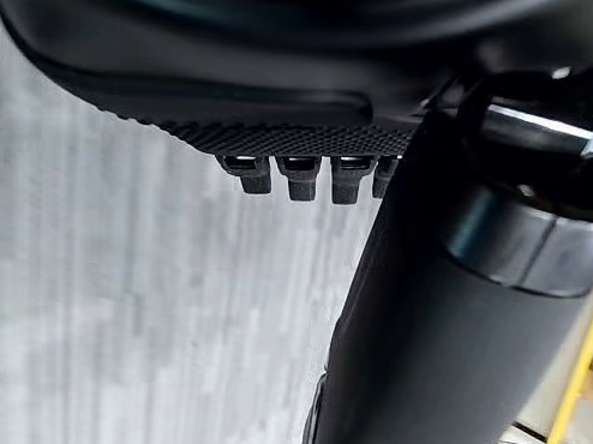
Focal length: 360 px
The point at x=263, y=250 closer than the point at x=505, y=364? no
I want the one farther from the camera, the point at x=379, y=233 or the point at x=304, y=238. The point at x=304, y=238, it's more distant.
Please compare the point at x=1, y=328 and the point at x=322, y=228 and say which is nearer to the camera. The point at x=1, y=328 is nearer.
Please tell me the depth of the point at x=145, y=335 as seen from the camera. Roughly 0.698m from the viewpoint.
Measure the point at x=379, y=233 to the point at x=505, y=364, straight line. roughly 0.029m
